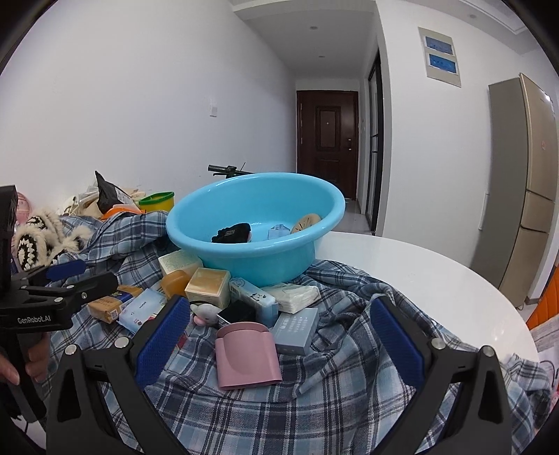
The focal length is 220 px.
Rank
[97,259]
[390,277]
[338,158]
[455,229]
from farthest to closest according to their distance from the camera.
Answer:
1. [338,158]
2. [455,229]
3. [390,277]
4. [97,259]

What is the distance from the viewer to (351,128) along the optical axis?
3.589 m

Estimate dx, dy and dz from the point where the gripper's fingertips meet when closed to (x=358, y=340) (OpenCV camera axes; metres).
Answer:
(0.074, 0.062, 0.044)

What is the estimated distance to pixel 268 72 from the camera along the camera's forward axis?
214.4 cm

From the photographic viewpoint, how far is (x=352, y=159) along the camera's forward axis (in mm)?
3827

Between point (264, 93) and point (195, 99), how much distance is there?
52.88 inches

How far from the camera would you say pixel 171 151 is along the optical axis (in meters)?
1.031

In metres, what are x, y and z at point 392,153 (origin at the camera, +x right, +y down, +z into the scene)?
(0.824, -0.585, 1.308)

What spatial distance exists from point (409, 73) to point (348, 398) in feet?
5.967

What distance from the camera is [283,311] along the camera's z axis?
253mm

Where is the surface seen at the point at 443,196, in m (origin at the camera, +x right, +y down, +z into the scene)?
(1.275, -0.291, 1.279)

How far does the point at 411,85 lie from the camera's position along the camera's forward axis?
3.444ft

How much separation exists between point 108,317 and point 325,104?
4411 millimetres

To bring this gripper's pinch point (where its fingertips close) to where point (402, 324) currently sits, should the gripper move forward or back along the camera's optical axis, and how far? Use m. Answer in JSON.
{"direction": "back", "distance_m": 0.052}

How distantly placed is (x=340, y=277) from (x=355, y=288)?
4.0 centimetres

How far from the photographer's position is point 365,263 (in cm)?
42.1

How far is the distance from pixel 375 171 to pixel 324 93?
2.184 m

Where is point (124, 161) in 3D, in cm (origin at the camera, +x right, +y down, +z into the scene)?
(-68.7, -32.7, 73.6)

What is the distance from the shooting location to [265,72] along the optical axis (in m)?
2.064

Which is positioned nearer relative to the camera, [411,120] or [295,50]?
[411,120]

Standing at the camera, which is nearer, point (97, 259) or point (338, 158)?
point (97, 259)

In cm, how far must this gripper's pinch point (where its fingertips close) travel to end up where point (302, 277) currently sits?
22.7

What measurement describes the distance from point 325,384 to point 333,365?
0.027 m

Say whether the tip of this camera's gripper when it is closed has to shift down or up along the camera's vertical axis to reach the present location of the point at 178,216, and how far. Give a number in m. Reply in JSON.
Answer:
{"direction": "up", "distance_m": 0.069}

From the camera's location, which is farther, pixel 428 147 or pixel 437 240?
pixel 437 240

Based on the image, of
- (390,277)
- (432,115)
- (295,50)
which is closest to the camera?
(390,277)

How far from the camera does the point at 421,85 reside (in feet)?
3.340
